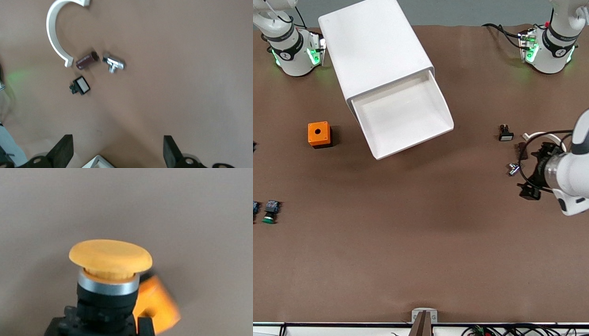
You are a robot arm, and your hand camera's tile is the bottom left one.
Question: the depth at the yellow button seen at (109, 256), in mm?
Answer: 147 mm

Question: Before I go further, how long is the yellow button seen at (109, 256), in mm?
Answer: 40 mm

